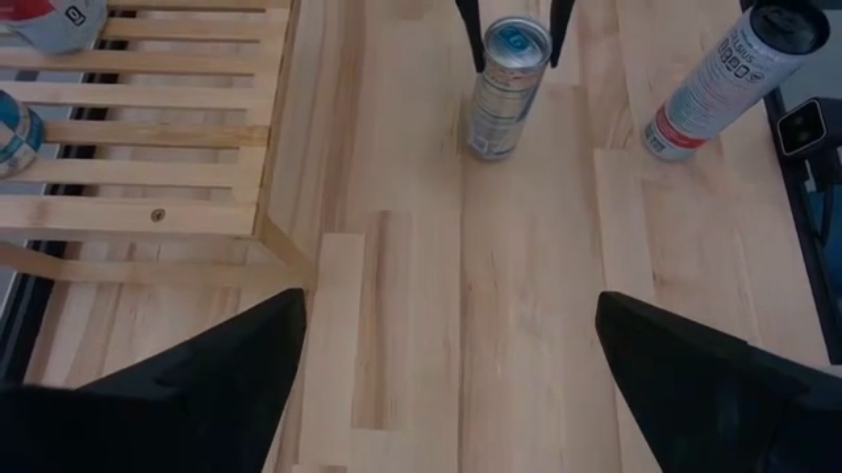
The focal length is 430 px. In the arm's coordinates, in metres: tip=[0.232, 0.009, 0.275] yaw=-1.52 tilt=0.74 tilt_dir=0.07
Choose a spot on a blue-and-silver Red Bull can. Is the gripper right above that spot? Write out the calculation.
Blue-and-silver Red Bull can: at (57, 24)
Spot straight below the gripper: (442, 385)
Error right in the image ≈ -0.234 m
Error up in the image ≈ 0.194 m
Image right, in the arm's axes = (cos(yaw), sin(yaw)) = (cos(-1.52), sin(-1.52)) = (0.051, -0.999)
Image up, in the arm's axes = (-sin(yaw), cos(yaw)) = (0.999, 0.051)
Move = error right × image right + error up × image up = -0.234 × (0.051, -0.999) + 0.194 × (0.999, 0.051) = (0.182, 0.244) m
Target = tip + move = (0.232, 0.009) + (0.182, 0.244) = (0.414, 0.253) m
Length of the move = √(0.182² + 0.244²) = 0.304 m
Lined up (within 0.02 m)? 0.304 ≥ 0.02, so no
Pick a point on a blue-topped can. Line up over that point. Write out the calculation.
Blue-topped can: at (21, 125)
Spot straight below the gripper: (442, 385)
Error right in the image ≈ -0.243 m
Error up in the image ≈ 0.128 m
Image right, in the arm's axes = (cos(yaw), sin(yaw)) = (cos(-1.52), sin(-1.52)) = (0.051, -0.999)
Image up, in the arm's axes = (-sin(yaw), cos(yaw)) = (0.999, 0.051)
Move = error right × image right + error up × image up = -0.243 × (0.051, -0.999) + 0.128 × (0.999, 0.051) = (0.115, 0.249) m
Target = tip + move = (0.232, 0.009) + (0.115, 0.249) = (0.347, 0.258) m
Length of the move = √(0.115² + 0.249²) = 0.274 m
Lined up before the move (within 0.02 m)? 0.274 ≥ 0.02, so no
